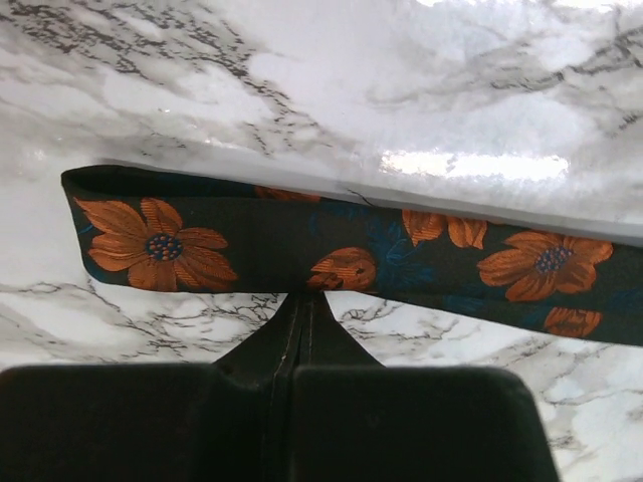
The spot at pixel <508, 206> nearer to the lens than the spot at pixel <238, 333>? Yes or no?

yes

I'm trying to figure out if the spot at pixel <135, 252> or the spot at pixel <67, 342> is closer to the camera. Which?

the spot at pixel <135, 252>

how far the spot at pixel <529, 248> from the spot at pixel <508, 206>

0.019 m

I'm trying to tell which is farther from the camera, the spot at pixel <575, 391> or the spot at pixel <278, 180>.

the spot at pixel <575, 391>

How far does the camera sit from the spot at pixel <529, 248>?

0.143 m

